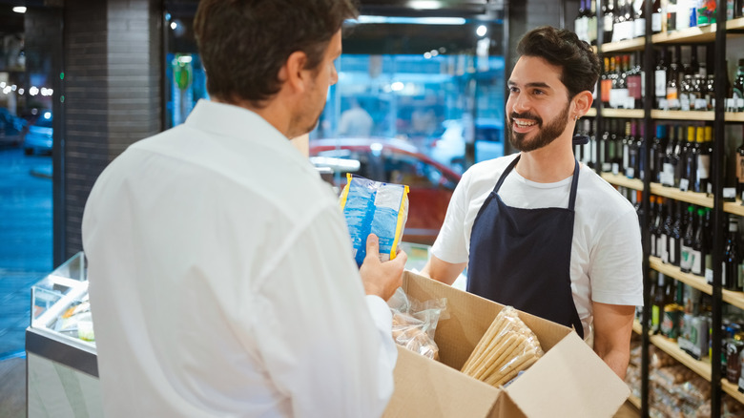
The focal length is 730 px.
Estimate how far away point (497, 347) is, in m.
1.432
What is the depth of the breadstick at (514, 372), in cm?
139.7
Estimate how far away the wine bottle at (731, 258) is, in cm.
337.9
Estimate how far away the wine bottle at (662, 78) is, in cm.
385.4
